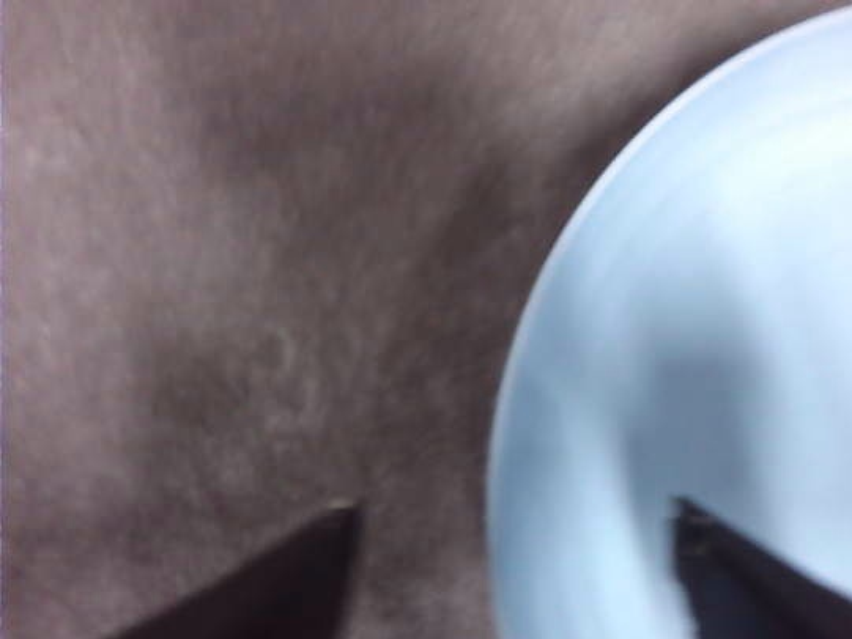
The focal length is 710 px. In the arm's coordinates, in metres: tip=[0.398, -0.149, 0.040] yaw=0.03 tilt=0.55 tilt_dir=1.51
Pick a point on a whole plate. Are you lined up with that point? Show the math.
Whole plate: at (761, 334)
Going straight down, the gripper lands at: (513, 522)
Error right in the image ≈ 0.056 m
Error up in the image ≈ 0.041 m
Image right, in the arm's axes = (cos(yaw), sin(yaw)) = (cos(0.03), sin(0.03)) = (1.000, 0.030)
Image up, in the arm's axes = (-sin(yaw), cos(yaw)) = (-0.030, 1.000)
Move = error right · image right + error up · image up = 0.056 · (1.000, 0.030) + 0.041 · (-0.030, 1.000) = (0.055, 0.043) m
Goal = tip + move = (0.398, -0.149) + (0.055, 0.043) = (0.453, -0.106) m
Distance to move = √(0.055² + 0.043²) = 0.070 m
Lined up (within 0.02 m)? 0.070 ≥ 0.02, so no
